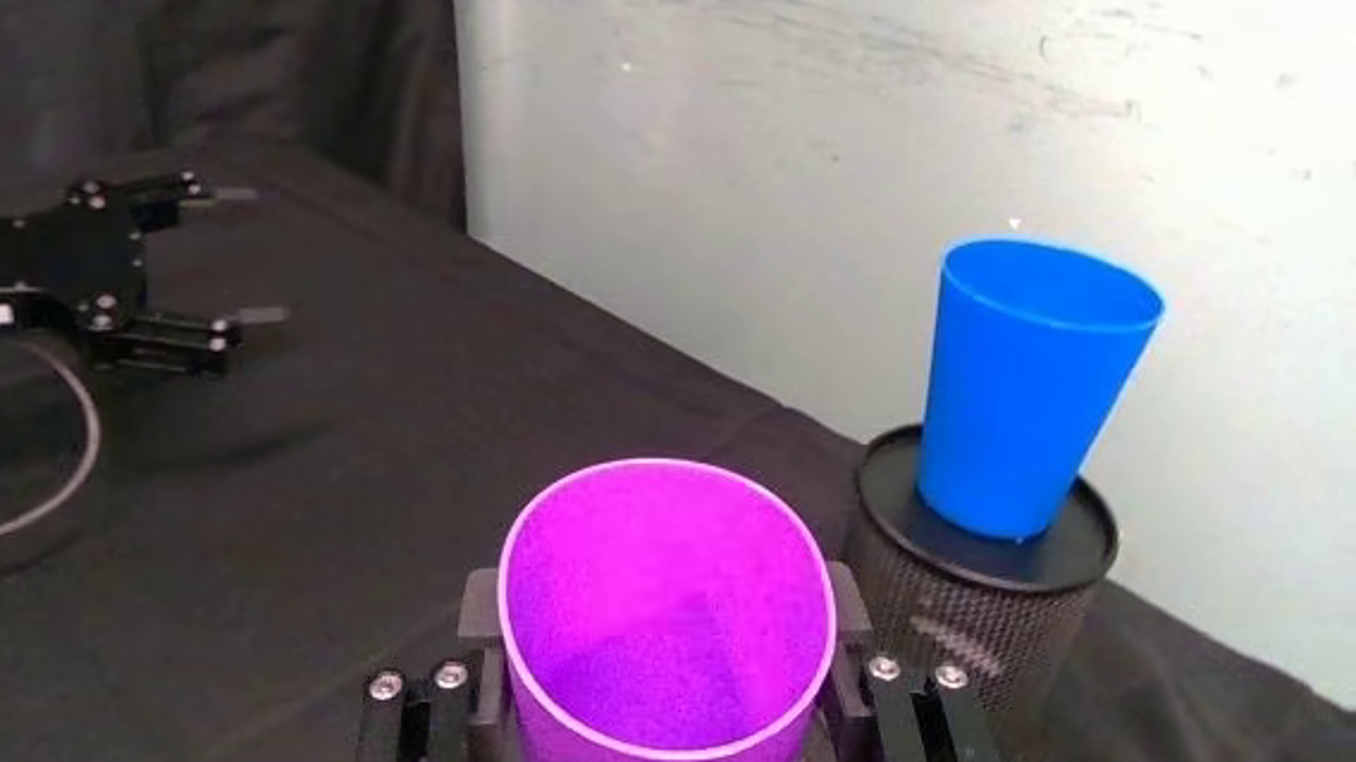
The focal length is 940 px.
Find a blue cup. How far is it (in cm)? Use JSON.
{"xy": [1046, 326], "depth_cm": 25.7}
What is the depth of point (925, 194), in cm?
75.0
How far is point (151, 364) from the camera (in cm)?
37.6
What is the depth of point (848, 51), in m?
0.762
